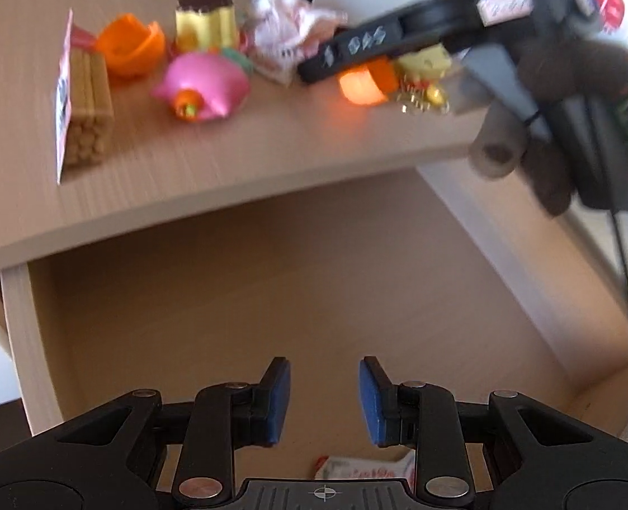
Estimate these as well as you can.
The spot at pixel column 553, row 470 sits 5.7 centimetres from the camera.
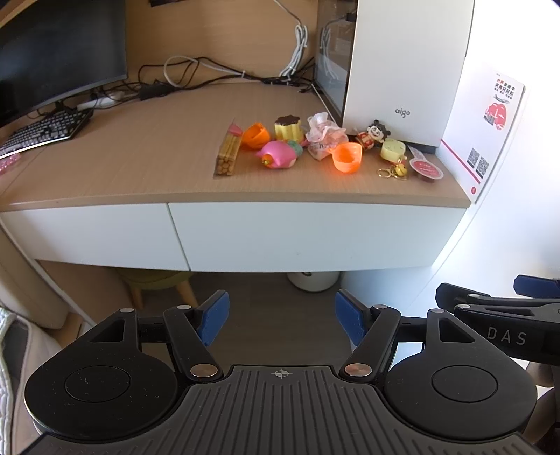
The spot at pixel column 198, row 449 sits 3.4 centimetres from the camera.
